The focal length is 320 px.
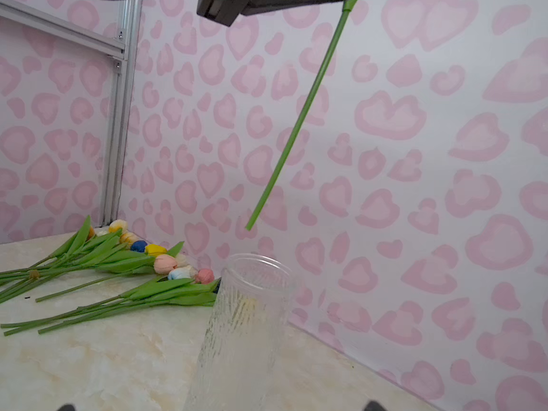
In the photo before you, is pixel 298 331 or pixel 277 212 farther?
pixel 277 212

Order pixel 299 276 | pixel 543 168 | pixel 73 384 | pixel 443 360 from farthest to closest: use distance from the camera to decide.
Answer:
pixel 299 276 → pixel 443 360 → pixel 543 168 → pixel 73 384

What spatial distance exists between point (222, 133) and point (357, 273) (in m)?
0.370

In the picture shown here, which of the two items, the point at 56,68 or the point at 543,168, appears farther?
the point at 56,68

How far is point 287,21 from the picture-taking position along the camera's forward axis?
0.614 m

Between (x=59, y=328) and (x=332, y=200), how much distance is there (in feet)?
1.566

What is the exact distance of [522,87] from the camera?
49.4 centimetres

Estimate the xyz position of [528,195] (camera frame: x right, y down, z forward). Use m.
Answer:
(0.329, -0.009, 0.493)

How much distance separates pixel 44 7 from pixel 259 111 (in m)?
0.454

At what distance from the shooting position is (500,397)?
20.10 inches

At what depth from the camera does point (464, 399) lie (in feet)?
1.732

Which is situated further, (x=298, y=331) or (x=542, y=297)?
(x=298, y=331)

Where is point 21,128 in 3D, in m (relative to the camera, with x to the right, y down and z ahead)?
(-0.517, -0.151, 0.594)

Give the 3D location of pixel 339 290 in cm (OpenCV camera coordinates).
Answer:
(11.3, 14.6, 59.7)

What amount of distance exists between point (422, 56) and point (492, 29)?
79 millimetres

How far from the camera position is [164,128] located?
74.2 centimetres

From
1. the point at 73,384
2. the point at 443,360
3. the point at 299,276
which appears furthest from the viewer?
the point at 299,276

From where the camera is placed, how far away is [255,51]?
64.1 centimetres

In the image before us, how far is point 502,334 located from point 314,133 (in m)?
0.400

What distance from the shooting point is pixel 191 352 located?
1.443 feet

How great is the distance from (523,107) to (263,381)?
0.471 metres

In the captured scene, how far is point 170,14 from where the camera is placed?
713 mm

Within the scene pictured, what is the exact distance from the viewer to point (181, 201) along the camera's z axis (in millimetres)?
734
